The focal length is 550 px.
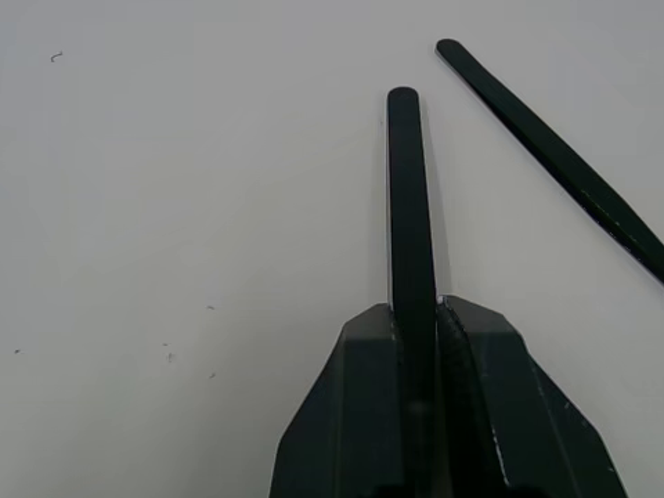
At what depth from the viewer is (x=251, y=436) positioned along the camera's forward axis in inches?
3.52

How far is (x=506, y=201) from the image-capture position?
12.2cm

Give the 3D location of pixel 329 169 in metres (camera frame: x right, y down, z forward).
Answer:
(0.000, -0.019, 0.130)

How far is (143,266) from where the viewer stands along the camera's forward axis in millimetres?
113

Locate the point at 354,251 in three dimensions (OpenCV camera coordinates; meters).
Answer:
(0.005, 0.000, 0.113)

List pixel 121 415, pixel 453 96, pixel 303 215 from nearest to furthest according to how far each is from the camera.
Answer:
pixel 121 415
pixel 303 215
pixel 453 96

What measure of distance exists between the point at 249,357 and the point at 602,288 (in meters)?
0.071

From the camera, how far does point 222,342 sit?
101mm

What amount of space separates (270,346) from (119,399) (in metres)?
0.027

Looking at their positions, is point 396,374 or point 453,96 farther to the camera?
point 453,96

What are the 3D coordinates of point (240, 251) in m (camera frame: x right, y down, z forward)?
(-0.019, 0.000, 0.115)

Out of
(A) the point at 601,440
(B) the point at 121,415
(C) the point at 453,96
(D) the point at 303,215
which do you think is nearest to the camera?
(A) the point at 601,440

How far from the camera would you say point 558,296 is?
105mm

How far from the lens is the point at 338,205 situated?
4.79 inches

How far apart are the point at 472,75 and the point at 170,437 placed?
0.121 meters

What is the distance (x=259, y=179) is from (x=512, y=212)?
5.8 centimetres

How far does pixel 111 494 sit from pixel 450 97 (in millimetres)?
121

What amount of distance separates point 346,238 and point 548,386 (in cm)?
5.7

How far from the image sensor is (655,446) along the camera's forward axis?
0.281 feet

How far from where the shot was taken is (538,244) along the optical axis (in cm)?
11.4

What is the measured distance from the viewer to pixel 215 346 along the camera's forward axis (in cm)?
10.1

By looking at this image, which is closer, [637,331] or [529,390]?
[529,390]

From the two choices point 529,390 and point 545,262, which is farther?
point 545,262
